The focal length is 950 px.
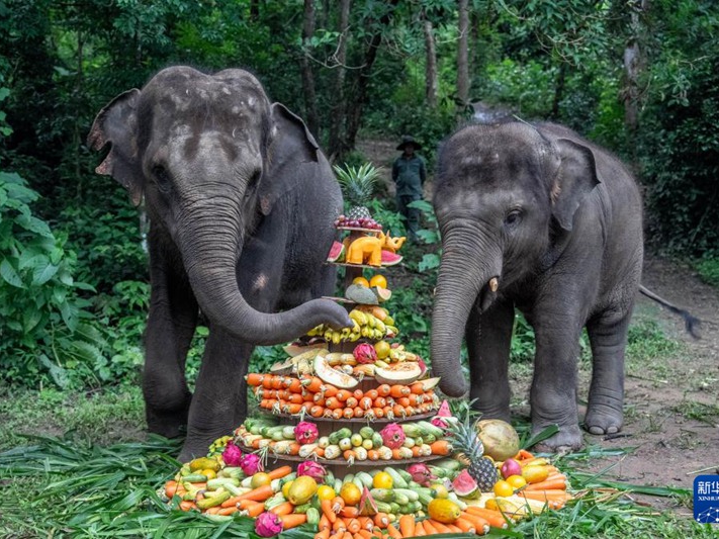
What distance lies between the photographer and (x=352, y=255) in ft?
18.2

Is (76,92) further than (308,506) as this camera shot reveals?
Yes

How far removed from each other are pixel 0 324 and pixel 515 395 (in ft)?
15.4

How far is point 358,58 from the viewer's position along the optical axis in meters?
15.7

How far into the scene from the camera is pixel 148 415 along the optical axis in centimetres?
659

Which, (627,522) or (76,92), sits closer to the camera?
(627,522)

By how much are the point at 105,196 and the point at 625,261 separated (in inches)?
252

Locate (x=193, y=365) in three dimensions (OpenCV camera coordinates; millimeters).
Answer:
(-1628, 943, 9317)

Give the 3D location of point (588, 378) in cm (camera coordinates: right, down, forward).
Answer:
(235, 112, 980)

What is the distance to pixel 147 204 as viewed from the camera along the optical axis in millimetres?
5839

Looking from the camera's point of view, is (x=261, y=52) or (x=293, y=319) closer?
(x=293, y=319)

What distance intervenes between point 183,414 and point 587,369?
16.9 ft

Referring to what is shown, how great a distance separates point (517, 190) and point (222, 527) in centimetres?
300

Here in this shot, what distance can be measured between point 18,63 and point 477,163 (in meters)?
7.50

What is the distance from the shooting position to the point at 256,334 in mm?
5043

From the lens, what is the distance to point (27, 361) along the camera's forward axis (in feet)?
27.9

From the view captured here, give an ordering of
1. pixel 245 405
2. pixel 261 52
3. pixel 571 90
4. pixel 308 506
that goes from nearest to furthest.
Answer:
1. pixel 308 506
2. pixel 245 405
3. pixel 261 52
4. pixel 571 90

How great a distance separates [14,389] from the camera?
8339mm

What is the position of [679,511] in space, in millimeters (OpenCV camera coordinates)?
(1850, 1399, 5513)

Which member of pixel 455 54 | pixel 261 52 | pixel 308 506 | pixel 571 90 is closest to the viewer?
pixel 308 506

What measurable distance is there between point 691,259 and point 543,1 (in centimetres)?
842

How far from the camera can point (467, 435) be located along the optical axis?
210 inches

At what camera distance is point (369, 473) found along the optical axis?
510 centimetres
